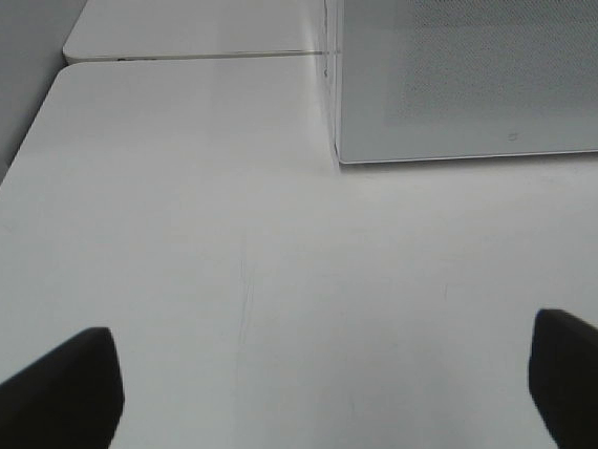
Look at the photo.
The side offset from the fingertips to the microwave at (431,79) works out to 9.4 centimetres to the right.
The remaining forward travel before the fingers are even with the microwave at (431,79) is 36.1 centimetres.
